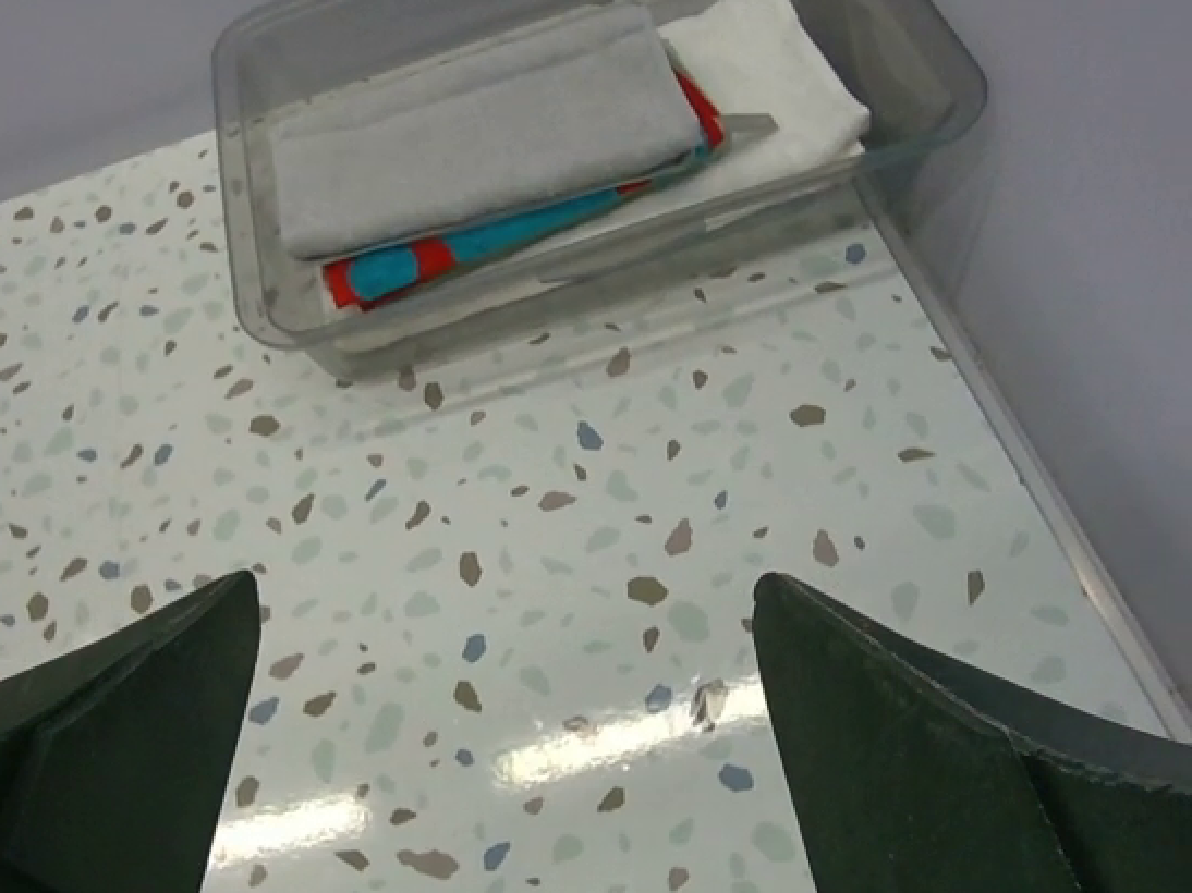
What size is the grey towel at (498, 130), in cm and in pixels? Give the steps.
True size ≈ 25.0 cm
Endpoints: (279, 204), (672, 73)
Size in pixels = √((672 - 279)² + (204 - 73)²) = 414 px
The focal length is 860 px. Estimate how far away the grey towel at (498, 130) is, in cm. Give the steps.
Depth = focal length · true size / size in pixels = 860 · 25.0 / 414 = 51.9 cm
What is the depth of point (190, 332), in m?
0.598
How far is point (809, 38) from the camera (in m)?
0.549
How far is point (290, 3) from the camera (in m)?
0.588
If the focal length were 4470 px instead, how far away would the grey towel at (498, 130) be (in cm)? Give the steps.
Depth = focal length · true size / size in pixels = 4470 · 25.0 / 414 = 269.9 cm
